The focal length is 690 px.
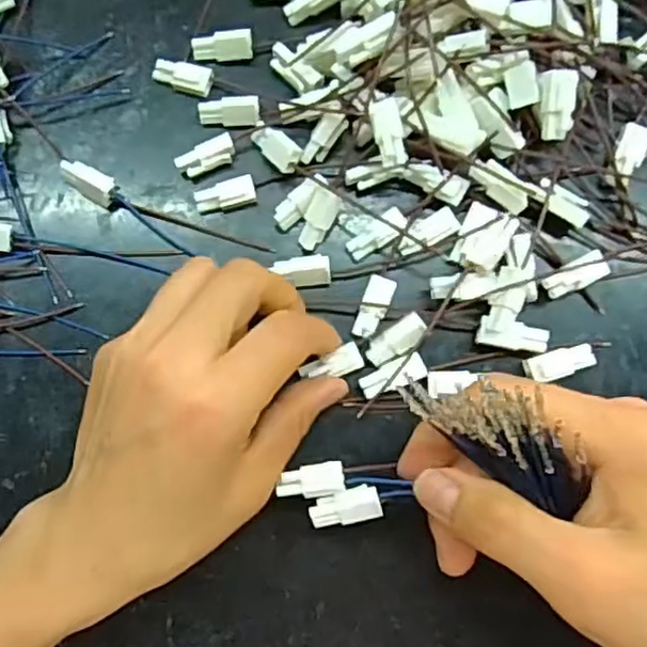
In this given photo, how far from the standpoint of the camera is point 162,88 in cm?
29.4

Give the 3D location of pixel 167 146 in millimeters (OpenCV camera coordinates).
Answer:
(-69, -75, 291)

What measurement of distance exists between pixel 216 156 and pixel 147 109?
1.60 inches

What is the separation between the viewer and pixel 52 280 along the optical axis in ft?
0.912

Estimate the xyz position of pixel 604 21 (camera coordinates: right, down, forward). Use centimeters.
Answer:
(10.5, -11.6, 29.1)

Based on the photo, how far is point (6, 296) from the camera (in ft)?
0.910

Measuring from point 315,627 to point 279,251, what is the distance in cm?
14.9

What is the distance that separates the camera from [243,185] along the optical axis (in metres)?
0.284

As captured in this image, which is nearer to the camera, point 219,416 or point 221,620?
point 219,416

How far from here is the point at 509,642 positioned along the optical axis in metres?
0.270

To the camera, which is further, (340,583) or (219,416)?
(340,583)

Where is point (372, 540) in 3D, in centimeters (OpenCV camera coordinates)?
(1.6, 8.5, 27.3)

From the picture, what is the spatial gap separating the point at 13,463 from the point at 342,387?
138mm

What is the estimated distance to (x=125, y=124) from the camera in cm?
29.2

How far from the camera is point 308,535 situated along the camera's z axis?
27.1 cm

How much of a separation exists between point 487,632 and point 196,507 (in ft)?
0.412

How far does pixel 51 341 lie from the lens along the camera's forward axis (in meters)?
0.278

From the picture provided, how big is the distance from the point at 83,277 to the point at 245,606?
0.148 m

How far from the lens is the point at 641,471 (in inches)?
8.31

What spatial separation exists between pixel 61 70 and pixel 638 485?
0.270 meters
